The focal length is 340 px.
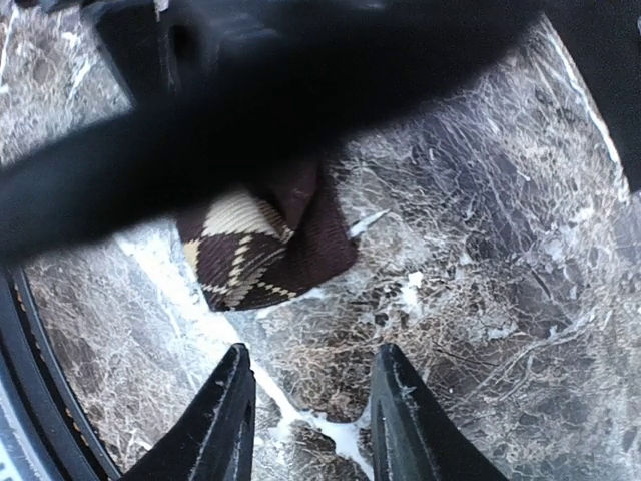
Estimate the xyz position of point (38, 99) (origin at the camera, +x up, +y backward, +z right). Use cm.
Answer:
(9.7, -17.0, -18.6)

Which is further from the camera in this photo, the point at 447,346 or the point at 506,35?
the point at 506,35

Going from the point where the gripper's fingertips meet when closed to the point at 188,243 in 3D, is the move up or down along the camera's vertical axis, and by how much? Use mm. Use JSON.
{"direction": "up", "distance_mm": 29}

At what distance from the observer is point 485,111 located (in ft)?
0.50

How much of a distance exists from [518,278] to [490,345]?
34 millimetres

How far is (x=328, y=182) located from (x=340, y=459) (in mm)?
123

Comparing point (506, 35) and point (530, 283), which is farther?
point (506, 35)

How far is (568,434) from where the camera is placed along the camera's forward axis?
0.12 metres

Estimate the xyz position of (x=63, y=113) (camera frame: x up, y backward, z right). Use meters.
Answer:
(0.079, -0.165, -0.154)

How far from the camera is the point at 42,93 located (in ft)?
0.56

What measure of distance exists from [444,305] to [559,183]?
92 millimetres

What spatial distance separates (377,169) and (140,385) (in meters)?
0.15

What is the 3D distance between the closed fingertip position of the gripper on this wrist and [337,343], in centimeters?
6.0

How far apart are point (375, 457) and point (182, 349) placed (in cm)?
9.7

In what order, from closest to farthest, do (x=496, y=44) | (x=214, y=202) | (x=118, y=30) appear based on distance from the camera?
(x=118, y=30), (x=214, y=202), (x=496, y=44)

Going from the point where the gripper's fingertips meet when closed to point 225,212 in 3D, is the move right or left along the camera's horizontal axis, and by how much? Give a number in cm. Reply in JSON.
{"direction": "left", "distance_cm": 3.1}

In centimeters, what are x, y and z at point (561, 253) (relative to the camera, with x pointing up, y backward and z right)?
(-0.6, -13.9, 12.4)

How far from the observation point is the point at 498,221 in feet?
0.47

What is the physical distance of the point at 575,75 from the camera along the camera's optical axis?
0.508 ft

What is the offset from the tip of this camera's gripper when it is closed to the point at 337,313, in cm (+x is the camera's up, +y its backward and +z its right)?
(0.0, -6.0, 1.0)

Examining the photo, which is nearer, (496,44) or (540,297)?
(540,297)

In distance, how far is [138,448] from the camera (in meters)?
0.13

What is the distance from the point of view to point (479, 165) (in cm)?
14.8

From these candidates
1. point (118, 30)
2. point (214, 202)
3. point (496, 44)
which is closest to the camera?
point (118, 30)

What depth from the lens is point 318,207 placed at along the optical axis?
0.15 meters

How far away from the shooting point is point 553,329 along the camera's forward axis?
0.438 ft

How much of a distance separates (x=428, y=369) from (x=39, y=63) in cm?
31.6
